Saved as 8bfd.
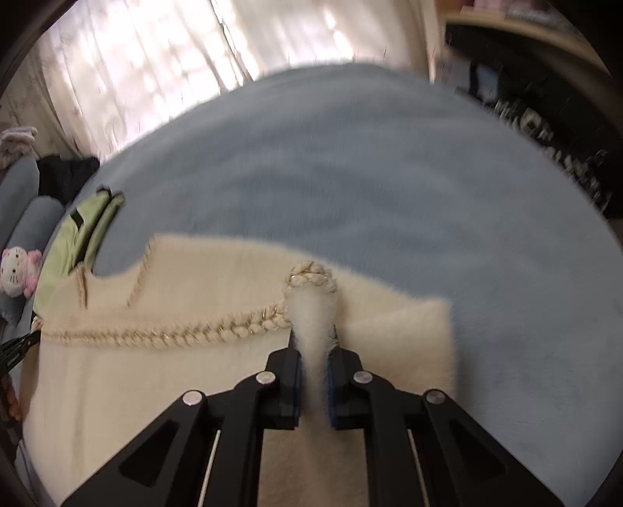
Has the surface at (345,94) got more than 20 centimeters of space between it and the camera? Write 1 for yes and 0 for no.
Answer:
1
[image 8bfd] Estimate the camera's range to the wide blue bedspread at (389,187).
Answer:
21 centimeters
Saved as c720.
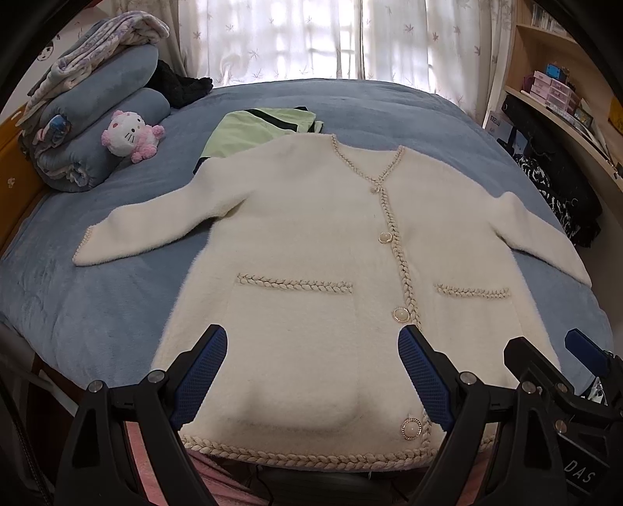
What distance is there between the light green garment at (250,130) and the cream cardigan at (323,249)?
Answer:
43 centimeters
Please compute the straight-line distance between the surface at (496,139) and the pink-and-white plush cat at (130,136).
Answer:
174 centimeters
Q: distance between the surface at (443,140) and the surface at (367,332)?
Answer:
70 centimeters
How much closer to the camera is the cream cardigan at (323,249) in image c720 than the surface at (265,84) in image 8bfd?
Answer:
26 centimeters
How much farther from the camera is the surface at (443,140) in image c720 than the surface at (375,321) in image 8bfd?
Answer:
48 centimeters
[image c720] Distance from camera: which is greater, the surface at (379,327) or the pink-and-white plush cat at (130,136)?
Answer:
the pink-and-white plush cat at (130,136)
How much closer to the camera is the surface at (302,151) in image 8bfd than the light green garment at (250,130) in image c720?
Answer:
27 centimeters
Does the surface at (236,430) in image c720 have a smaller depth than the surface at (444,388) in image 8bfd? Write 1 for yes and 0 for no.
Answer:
0
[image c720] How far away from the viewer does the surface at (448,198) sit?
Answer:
42 centimeters
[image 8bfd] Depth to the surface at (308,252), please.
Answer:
19 centimeters
